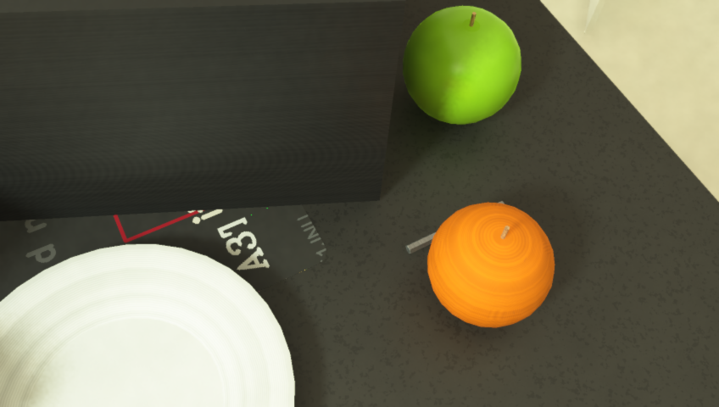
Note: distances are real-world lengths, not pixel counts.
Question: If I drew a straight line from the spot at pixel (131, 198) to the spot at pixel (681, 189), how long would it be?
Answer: 14.4in

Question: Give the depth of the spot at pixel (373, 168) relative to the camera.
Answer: 15.9in

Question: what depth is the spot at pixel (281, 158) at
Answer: 15.3in

